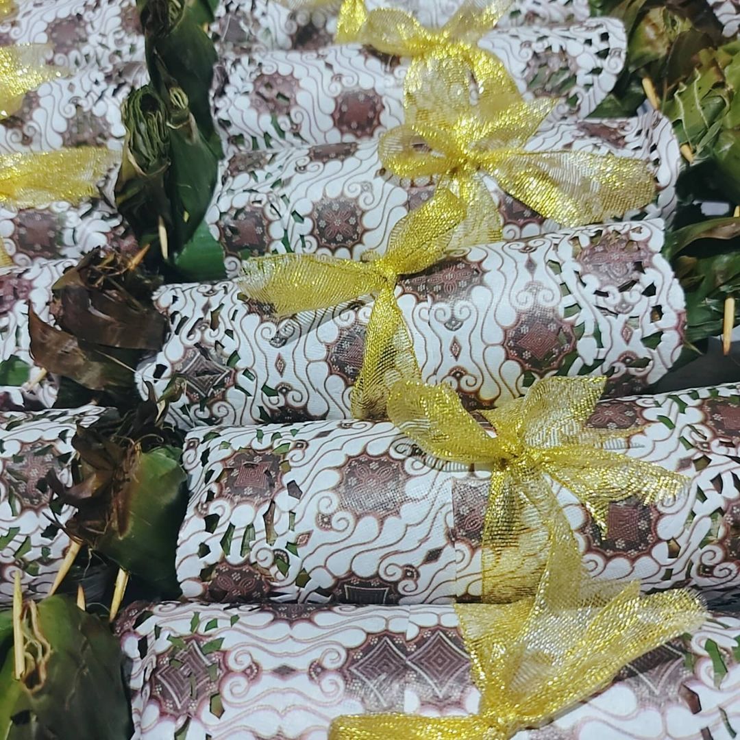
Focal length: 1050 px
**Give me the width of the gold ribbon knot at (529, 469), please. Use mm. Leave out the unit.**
61

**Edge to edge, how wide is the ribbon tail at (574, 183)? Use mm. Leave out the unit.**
17

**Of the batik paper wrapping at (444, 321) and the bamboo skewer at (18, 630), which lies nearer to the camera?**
bamboo skewer

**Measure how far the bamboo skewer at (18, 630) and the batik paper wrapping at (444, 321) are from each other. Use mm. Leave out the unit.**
108

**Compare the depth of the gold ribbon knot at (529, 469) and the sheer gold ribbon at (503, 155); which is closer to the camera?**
gold ribbon knot

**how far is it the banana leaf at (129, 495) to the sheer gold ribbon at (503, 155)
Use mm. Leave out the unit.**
119

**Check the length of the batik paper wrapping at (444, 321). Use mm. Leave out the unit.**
123

